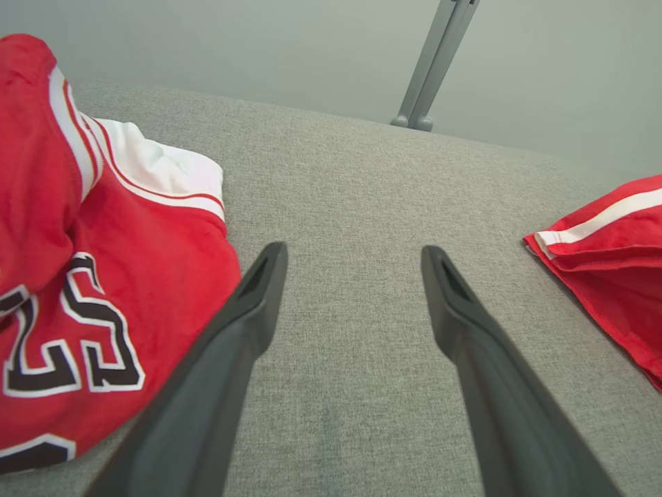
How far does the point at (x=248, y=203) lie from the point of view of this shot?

23.8 cm

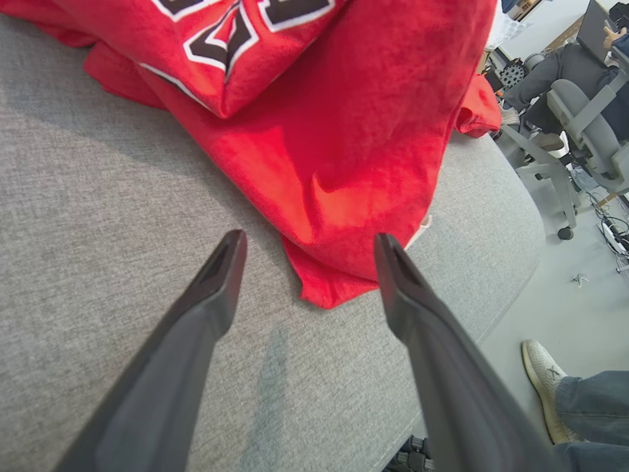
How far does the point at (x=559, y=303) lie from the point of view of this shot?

117.2 cm

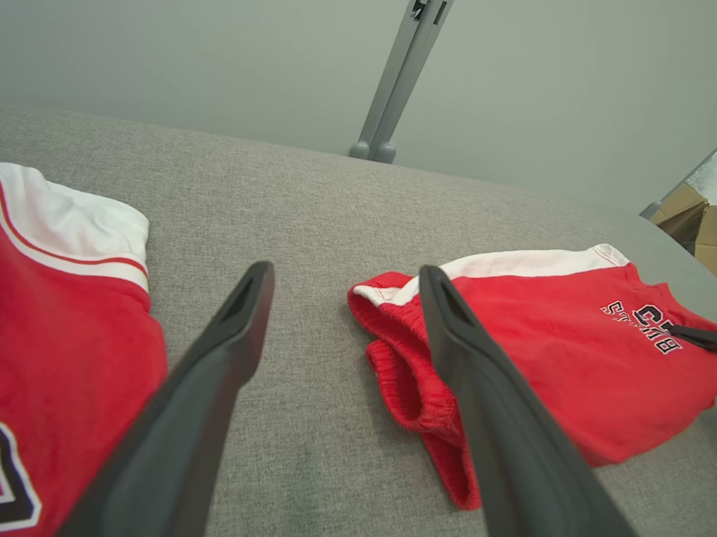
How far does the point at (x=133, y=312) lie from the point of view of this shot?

16.5 cm

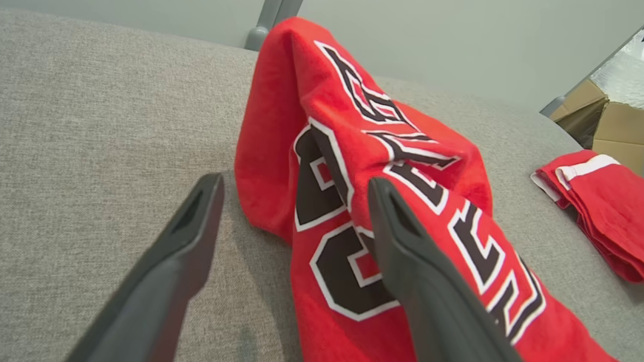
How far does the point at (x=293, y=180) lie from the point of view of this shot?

16.7 cm

